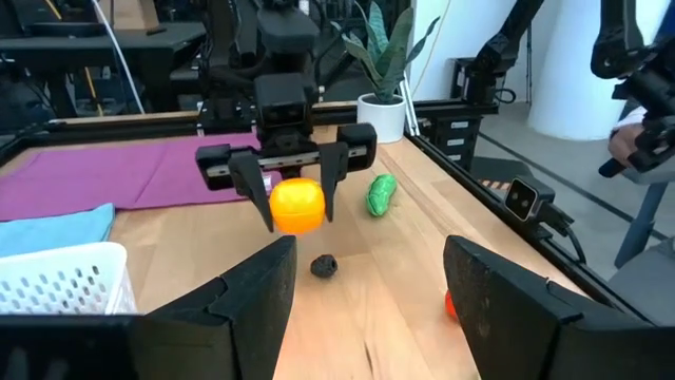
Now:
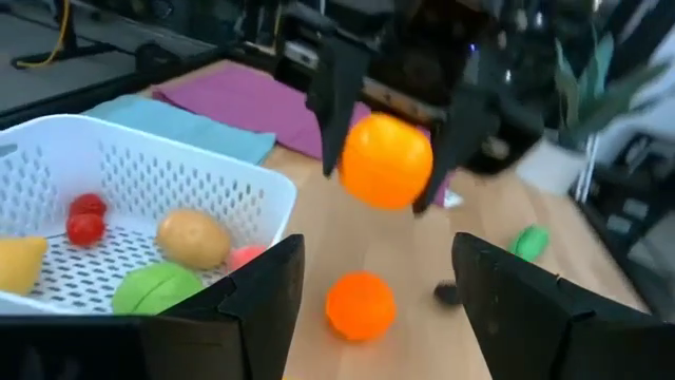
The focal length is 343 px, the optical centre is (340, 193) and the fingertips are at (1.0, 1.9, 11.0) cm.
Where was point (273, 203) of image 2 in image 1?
[110, 273]
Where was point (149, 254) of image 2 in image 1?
out of view
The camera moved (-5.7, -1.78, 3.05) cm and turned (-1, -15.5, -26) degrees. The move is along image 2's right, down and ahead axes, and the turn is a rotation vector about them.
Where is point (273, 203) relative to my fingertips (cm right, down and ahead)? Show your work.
Match in image 1: (110, 273)
Lens distortion: small
Without the rotation = (110, 273) rotated by (1, 15.5, 26) degrees = (216, 181)
Disparity in x = 216 − 273 = -57 px
Pixels from centre = 216 − 340 = -124 px
Depth = (focal length × move right − pixels from centre × move ahead) / disparity = (343 × (-5.7) − (-124) × 3.05) / (-57) = (-1955.1 − (-378.2)) / (-57) = -1576.9 / (-57) = 27.7 cm
Right of the camera = (x − centre x) × depth / focal length = (273 − 340) × 27.7 / 343 = -5.4 cm
Down from the camera = (y − centre y) × depth / focal length = (203 − 193) × 27.7 / 343 = 0.8 cm
From the fingertips = (right, down, depth) − fingertips = (-5.4, 0.8, 27.7) − (1.0, 1.9, 11.0) = (-6.4, -1.1, 16.7) cm
Between the fingers? no
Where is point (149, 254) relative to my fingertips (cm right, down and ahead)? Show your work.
Match in image 1: out of view, so can't triangulate
Estimated depth ≈ 27.2 cm
Right of the camera ≈ -15.4 cm
Down from the camera ≈ 4.9 cm
From the fingertips = (right, down, depth) − fingertips = (-15.4, 4.9, 27.2) − (1.0, 1.9, 11.0) = (-16.4, 3.0, 16.2) cm
Between the fingers? no
